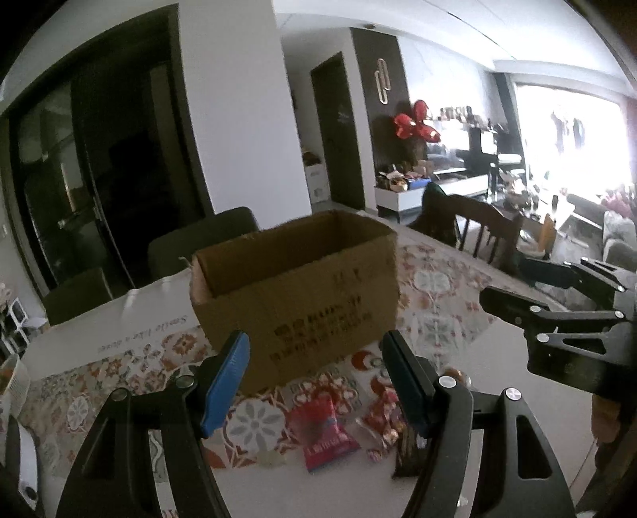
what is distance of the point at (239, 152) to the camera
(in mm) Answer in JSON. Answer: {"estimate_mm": 1233}
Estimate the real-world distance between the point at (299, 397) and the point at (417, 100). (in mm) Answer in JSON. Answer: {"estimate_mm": 3215}
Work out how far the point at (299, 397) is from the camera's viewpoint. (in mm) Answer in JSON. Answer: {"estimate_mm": 271}
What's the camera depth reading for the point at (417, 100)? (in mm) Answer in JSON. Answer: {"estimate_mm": 2244}
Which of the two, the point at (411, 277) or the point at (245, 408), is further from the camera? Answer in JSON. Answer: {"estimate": "point at (411, 277)"}
